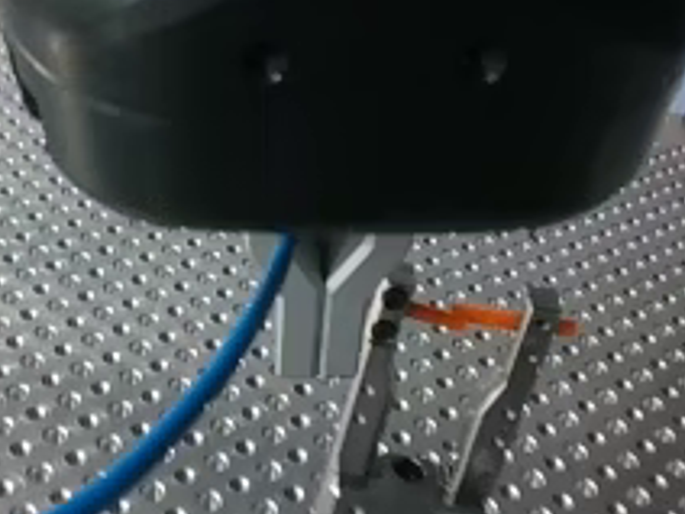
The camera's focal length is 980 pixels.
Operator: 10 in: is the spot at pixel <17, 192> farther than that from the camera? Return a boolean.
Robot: true
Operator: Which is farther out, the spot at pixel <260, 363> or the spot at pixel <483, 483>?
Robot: the spot at pixel <260, 363>
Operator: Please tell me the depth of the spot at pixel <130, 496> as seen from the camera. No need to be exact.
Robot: 13 in
